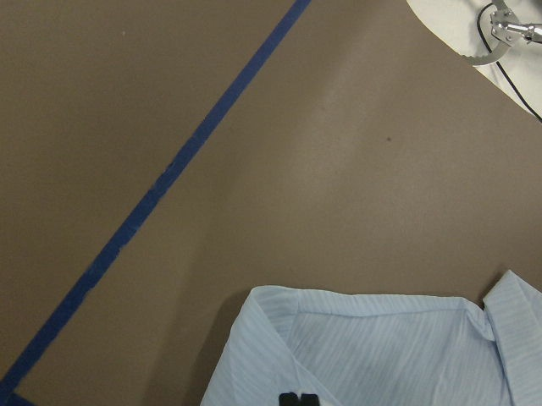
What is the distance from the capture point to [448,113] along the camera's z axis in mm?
343

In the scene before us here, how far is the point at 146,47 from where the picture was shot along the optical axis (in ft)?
0.909

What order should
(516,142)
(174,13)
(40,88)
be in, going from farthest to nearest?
(516,142) > (174,13) > (40,88)

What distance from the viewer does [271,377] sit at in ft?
0.778

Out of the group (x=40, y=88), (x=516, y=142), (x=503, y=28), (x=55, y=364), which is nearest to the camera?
(x=55, y=364)

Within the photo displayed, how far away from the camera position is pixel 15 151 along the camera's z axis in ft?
0.792

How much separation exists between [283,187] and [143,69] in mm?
128

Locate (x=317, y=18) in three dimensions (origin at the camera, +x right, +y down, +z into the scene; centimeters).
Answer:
(3.7, -15.4, 32.3)

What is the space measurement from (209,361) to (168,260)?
6.9cm

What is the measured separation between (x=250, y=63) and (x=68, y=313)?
8.29 inches

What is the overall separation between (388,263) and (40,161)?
9.82 inches

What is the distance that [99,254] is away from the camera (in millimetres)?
244

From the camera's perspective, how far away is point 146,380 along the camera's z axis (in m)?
0.238

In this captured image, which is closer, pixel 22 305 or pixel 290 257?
pixel 22 305

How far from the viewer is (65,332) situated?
0.231m

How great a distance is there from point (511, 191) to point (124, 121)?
323mm

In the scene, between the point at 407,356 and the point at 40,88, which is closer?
the point at 40,88

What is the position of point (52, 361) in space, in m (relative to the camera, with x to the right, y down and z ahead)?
(-0.126, 0.090, 0.226)

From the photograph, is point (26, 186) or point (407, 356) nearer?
point (26, 186)

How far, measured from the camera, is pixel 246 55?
298 millimetres

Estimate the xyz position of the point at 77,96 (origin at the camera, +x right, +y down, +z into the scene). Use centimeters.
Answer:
(-12.7, -7.2, 25.8)

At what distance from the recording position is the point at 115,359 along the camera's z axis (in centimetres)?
23.5

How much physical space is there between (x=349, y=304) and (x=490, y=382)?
0.134 meters
